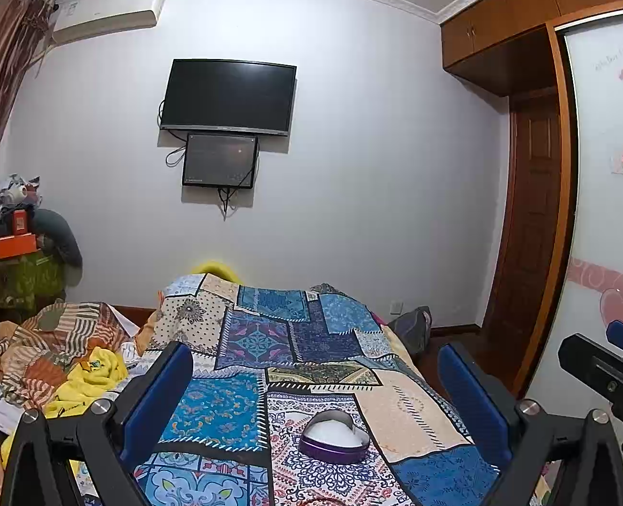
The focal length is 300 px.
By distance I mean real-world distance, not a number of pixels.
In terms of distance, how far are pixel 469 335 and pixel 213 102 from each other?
8.150ft

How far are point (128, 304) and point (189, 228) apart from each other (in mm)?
639

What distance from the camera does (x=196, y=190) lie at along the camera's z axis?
1551mm

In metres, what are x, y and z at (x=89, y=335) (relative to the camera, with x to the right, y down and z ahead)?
(-0.845, 0.304, 0.853)

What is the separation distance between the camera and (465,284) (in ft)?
6.882

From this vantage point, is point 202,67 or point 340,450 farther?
point 202,67

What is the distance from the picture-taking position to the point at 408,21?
1586 millimetres

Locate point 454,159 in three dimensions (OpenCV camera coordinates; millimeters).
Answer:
(1023, -676, 1861)

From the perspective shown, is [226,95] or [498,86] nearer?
[226,95]

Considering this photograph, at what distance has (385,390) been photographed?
0.552m

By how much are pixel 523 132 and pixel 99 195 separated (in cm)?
296.2

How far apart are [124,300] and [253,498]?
1690 mm

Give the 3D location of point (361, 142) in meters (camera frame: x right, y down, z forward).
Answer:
(0.303, -0.679, 1.700)

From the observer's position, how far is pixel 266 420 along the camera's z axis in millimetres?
421

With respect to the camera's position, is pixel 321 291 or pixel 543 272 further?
pixel 543 272

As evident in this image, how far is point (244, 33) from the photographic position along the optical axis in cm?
140.7

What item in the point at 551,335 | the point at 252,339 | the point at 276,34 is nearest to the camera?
the point at 252,339

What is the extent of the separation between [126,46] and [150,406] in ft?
6.954

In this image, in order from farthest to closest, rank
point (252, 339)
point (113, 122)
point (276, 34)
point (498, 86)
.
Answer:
point (498, 86), point (276, 34), point (113, 122), point (252, 339)

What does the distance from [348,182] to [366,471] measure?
1596mm

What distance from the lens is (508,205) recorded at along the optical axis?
190.0cm

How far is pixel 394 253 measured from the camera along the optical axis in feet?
6.226

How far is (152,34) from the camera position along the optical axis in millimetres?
1268
